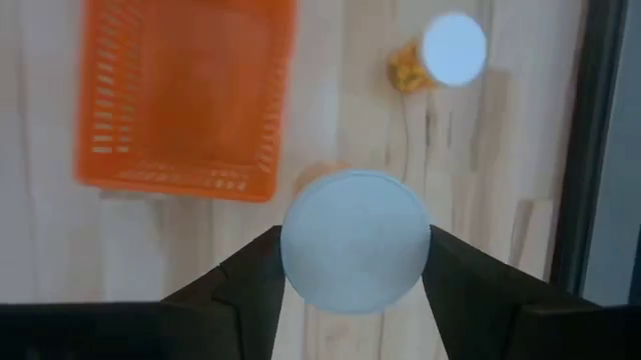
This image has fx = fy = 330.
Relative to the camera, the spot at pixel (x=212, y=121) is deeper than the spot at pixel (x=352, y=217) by 152mm.
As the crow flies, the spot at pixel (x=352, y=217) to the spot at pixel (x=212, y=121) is 185mm.
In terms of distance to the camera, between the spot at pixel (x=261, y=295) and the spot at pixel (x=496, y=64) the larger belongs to the spot at pixel (x=496, y=64).
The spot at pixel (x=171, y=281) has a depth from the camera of 254mm.
